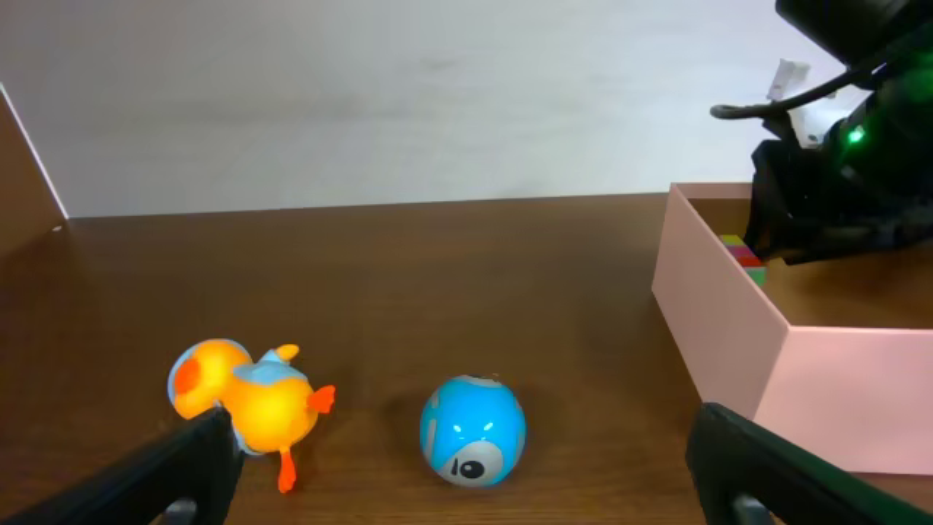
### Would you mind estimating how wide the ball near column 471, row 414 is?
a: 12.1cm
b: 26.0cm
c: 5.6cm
c

